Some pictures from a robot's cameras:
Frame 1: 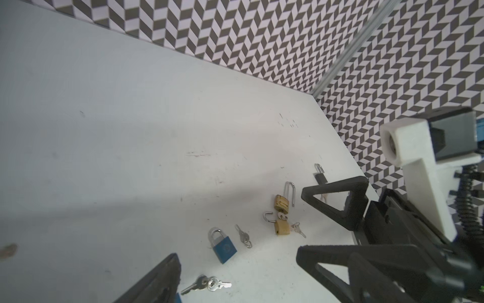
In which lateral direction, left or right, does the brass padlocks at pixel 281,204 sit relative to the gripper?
For the brass padlocks at pixel 281,204, it's right.
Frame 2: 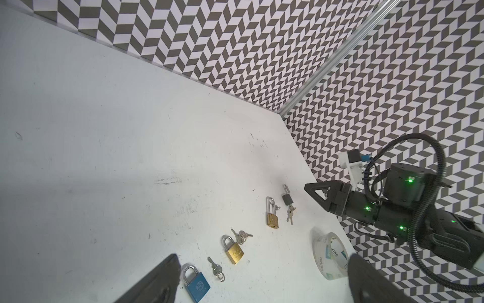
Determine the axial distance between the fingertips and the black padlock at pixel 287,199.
The black padlock at pixel 287,199: 13.0 in.
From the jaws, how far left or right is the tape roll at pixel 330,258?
Should be 6.9 in right.
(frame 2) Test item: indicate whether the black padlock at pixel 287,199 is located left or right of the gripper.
My answer: right.
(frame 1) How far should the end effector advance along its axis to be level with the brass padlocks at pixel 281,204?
7.9 in forward.
